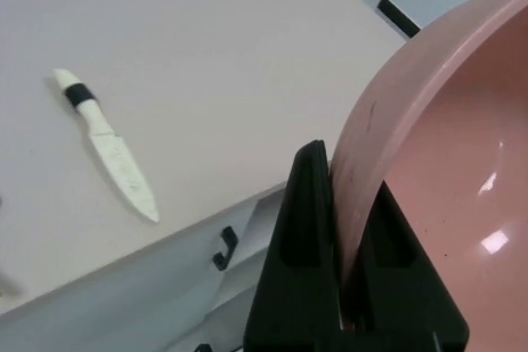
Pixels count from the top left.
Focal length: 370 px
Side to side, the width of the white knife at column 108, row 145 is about 2.8 centimeters.
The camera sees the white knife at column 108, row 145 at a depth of 36.9 centimeters.
